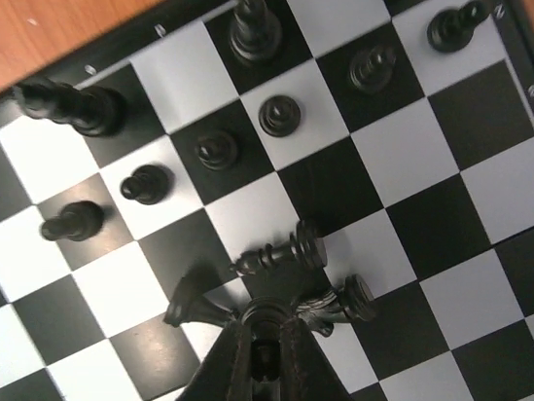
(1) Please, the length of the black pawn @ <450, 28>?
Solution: I'd guess 0.022 meters.
